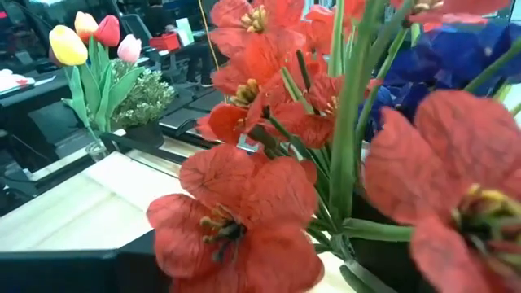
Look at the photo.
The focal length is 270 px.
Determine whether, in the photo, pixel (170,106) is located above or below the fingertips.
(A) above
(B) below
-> (A) above
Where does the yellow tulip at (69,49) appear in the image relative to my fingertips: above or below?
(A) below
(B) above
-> (B) above
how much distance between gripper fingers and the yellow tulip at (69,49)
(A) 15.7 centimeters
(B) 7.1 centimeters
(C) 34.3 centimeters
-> (C) 34.3 centimeters
